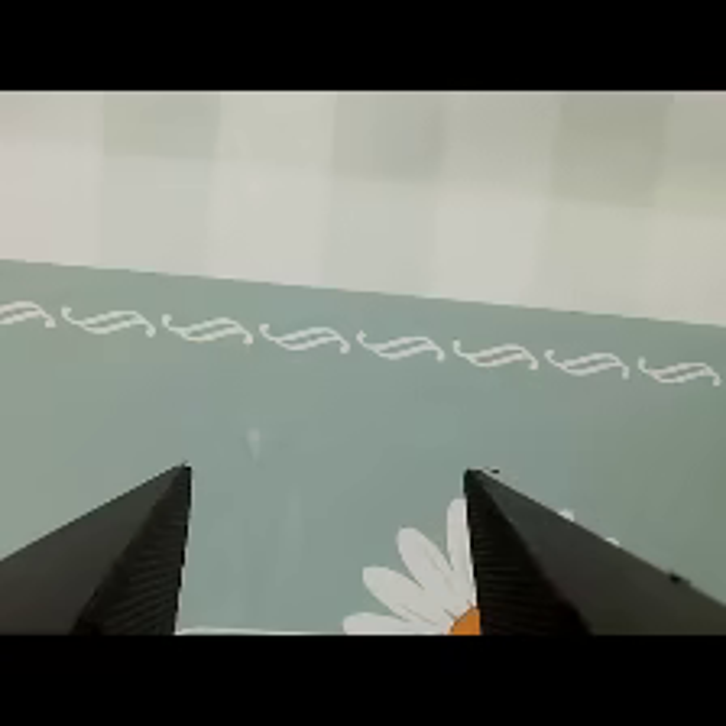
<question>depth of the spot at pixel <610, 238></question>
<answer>I'd say 282 millimeters.</answer>
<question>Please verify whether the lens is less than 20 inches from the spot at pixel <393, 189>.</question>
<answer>Yes.</answer>
